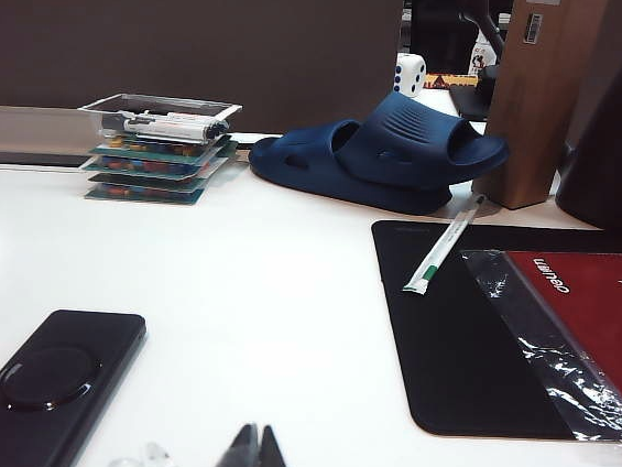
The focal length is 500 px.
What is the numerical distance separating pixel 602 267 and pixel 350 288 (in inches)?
9.36

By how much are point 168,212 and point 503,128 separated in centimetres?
39.4

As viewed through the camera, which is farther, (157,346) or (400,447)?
(157,346)

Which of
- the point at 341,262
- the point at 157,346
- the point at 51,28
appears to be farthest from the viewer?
the point at 51,28

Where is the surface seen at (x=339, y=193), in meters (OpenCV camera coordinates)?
(0.034, -0.048, 0.598)

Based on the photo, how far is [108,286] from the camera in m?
0.417

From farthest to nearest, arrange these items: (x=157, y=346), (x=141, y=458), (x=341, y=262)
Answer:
(x=341, y=262) → (x=157, y=346) → (x=141, y=458)

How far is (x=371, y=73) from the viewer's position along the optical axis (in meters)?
0.723

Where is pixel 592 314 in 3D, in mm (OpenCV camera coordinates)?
(221, 64, 397)

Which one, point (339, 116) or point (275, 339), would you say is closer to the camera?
point (275, 339)

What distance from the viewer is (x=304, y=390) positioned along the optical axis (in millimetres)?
320

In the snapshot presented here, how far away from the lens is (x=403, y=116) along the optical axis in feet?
1.843

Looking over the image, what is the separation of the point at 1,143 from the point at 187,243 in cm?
44.6

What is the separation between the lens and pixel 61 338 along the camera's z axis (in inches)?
13.02

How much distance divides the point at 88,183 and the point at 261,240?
0.264 m

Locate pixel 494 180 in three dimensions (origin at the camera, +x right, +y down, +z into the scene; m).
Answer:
(0.220, -0.064, 0.606)

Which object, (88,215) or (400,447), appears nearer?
(400,447)

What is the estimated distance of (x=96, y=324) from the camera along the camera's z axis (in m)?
0.346

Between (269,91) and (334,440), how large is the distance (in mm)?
563

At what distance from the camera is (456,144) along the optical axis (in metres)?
0.570

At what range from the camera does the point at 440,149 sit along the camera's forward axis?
1.756ft

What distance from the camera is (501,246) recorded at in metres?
0.499

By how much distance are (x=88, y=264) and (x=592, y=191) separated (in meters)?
0.530
